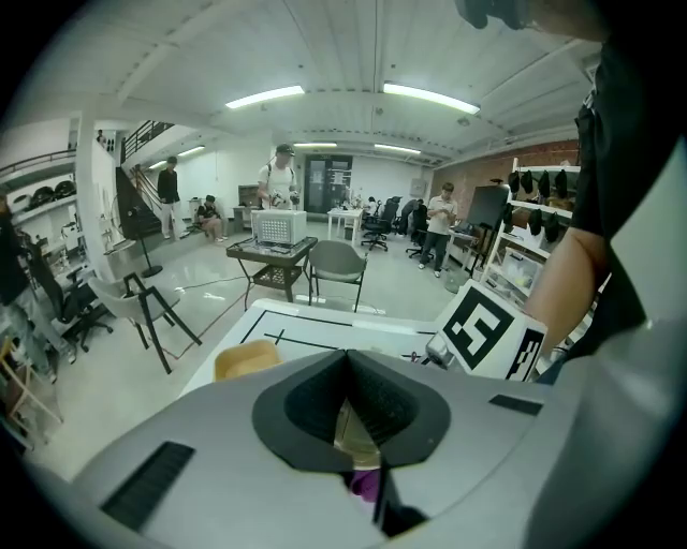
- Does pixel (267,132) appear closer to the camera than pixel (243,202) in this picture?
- Yes
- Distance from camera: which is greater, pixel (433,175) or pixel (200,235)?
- Pixel (433,175)
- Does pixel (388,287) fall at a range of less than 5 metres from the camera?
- Yes
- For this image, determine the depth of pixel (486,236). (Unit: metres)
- 2.60 metres
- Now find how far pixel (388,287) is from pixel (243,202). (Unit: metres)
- 5.05 metres
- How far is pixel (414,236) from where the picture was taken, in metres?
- 3.94 metres
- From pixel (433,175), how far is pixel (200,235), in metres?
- 8.07 metres
